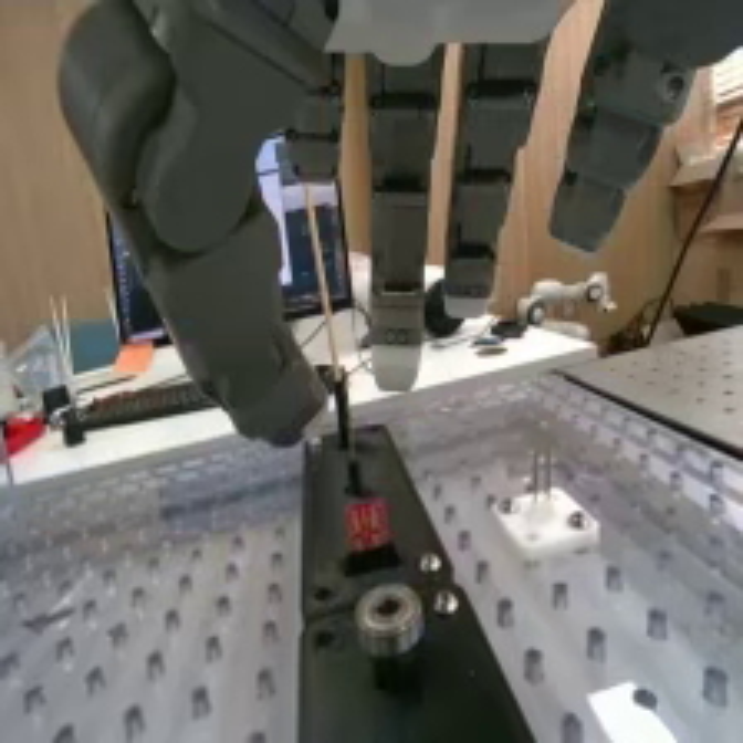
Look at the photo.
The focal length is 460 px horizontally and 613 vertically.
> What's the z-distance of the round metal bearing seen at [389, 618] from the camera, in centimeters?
15.4 cm.
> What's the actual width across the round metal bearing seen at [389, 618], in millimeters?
23 mm.
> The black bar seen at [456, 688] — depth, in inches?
5.8 in.
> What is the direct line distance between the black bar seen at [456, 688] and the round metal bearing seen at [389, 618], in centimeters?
2.7 cm.
